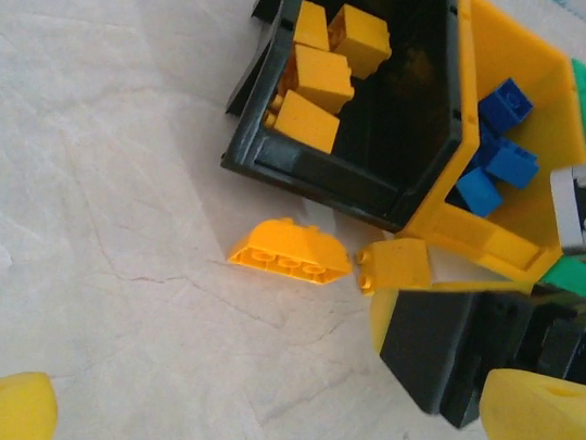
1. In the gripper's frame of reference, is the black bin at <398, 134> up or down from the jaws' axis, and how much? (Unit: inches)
0.4 inches up
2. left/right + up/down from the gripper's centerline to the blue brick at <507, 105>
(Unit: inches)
7.3 inches right, then 0.7 inches up
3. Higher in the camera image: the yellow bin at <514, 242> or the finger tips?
The yellow bin at <514, 242>
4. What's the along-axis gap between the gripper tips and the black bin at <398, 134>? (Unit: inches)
8.1 inches
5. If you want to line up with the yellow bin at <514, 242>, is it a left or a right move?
Right
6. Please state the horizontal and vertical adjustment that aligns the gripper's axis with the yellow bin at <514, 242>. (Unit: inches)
6.5 inches right, then 2.2 inches down
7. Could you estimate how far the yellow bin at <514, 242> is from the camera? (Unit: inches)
11.0 inches
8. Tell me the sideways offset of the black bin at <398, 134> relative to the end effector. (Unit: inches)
3.4 inches right
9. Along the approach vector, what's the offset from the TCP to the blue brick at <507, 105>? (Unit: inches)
10.5 inches
